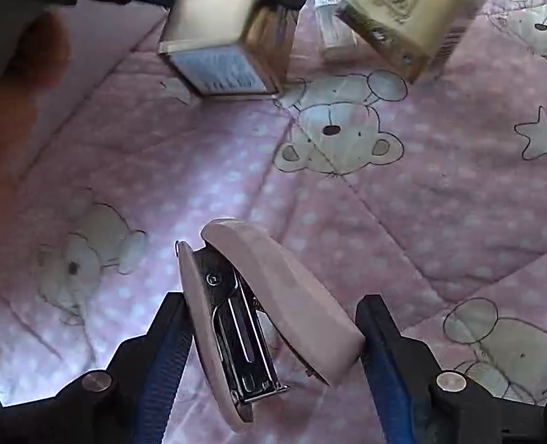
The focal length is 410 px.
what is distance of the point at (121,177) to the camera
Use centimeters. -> 18.5 centimeters
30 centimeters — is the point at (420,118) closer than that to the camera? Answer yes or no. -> Yes
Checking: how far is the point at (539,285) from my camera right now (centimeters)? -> 12.0 centimeters
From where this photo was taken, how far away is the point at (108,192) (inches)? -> 7.2 inches
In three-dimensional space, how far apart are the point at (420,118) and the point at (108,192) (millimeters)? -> 144 millimeters
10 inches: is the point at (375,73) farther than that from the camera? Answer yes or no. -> No
